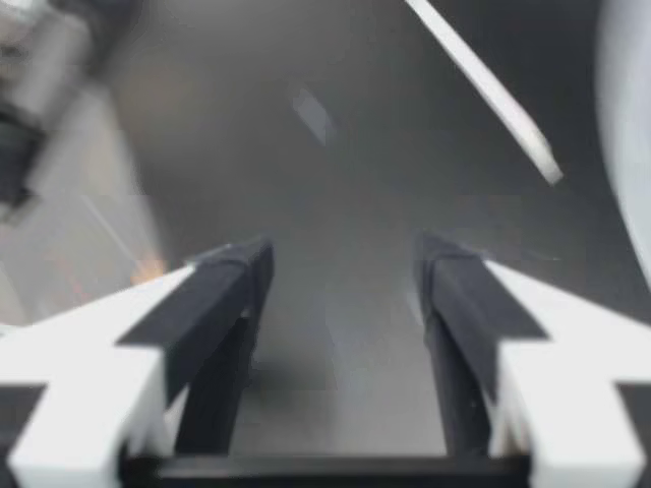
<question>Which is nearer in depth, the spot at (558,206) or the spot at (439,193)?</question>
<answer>the spot at (558,206)</answer>
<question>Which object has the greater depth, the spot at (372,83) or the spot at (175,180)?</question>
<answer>the spot at (175,180)</answer>
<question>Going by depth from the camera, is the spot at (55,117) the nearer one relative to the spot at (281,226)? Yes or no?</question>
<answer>no</answer>
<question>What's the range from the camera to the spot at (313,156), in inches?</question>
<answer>18 in</answer>
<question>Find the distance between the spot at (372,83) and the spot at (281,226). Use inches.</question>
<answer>5 in</answer>
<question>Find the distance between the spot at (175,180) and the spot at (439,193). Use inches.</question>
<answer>12 in</answer>
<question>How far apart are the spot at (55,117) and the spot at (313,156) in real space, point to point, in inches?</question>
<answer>19 in</answer>
